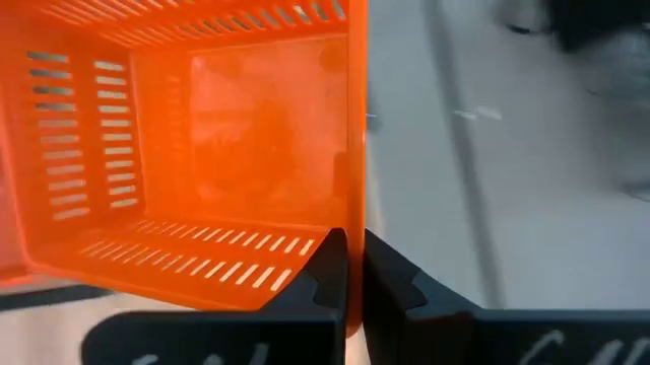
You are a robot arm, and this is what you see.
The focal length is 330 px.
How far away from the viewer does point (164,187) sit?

Roughly 0.234 m.

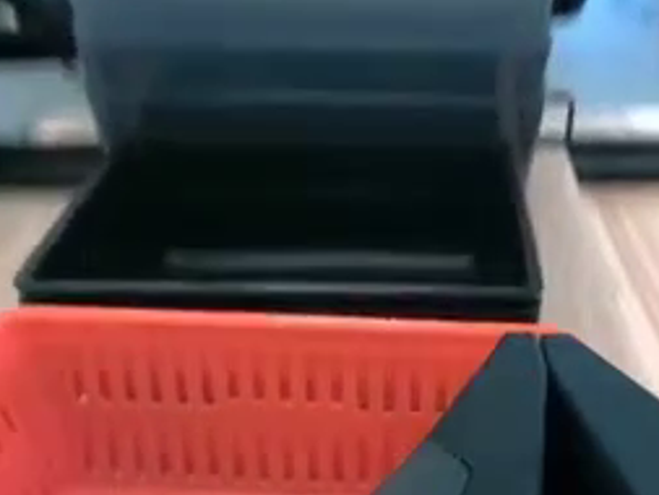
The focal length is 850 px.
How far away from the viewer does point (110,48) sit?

Roughly 0.348 m.

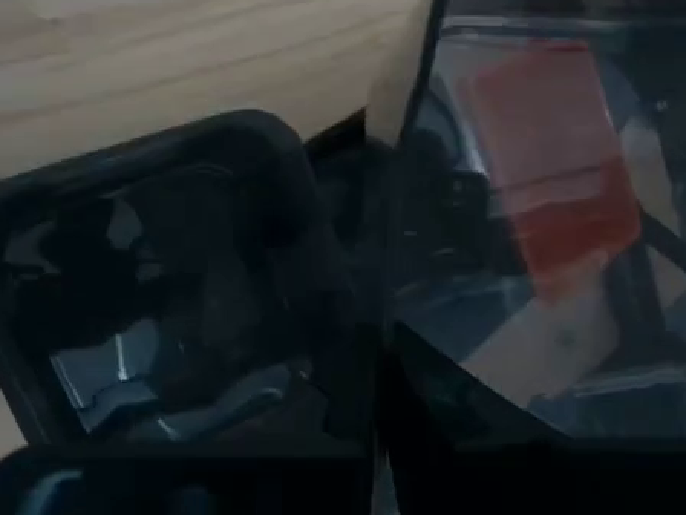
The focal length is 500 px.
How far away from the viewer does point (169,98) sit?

Roughly 0.415 m.

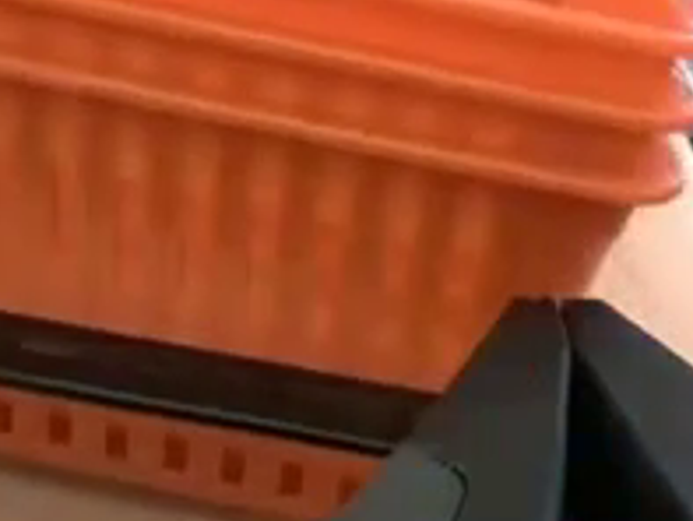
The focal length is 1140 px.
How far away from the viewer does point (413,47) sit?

Roughly 0.115 m.

